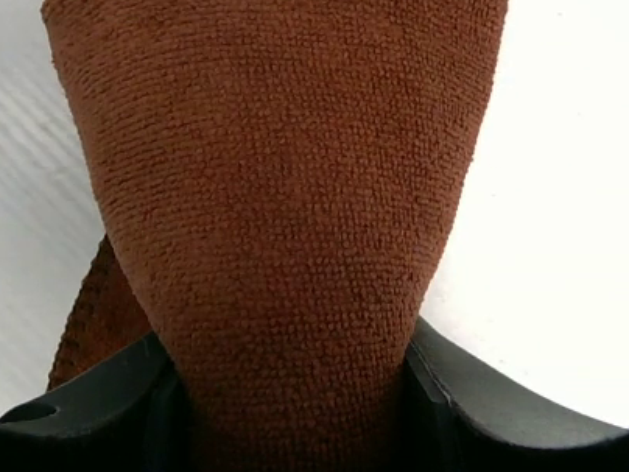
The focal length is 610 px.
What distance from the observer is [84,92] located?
0.10m

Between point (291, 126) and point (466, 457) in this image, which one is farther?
point (291, 126)

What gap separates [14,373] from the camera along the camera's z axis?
0.516 ft

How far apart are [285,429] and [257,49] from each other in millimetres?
57

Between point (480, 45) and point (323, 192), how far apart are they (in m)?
0.04

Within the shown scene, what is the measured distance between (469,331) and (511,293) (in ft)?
0.05

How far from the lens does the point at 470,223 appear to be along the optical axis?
16.2 cm

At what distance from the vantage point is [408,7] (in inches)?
3.86

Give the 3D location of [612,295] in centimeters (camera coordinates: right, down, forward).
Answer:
(8.2, 1.6, 16.9)

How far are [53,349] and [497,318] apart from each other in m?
0.12

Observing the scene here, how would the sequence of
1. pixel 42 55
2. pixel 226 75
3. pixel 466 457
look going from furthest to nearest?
pixel 42 55
pixel 226 75
pixel 466 457

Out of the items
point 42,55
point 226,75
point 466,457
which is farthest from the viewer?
point 42,55

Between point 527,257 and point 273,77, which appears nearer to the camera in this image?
point 273,77

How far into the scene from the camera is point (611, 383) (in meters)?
0.17

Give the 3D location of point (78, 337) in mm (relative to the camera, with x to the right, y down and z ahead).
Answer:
(-52, 22, 135)

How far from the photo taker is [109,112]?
9.6cm

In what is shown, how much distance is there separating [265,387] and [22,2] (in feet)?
0.37

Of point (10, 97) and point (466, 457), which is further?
point (10, 97)

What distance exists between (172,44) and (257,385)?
5.3cm

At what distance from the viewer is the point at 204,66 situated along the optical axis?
0.09 m

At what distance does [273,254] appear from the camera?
92mm

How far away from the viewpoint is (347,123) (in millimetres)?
95

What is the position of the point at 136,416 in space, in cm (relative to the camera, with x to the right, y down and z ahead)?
(-2.2, 2.2, 7.4)
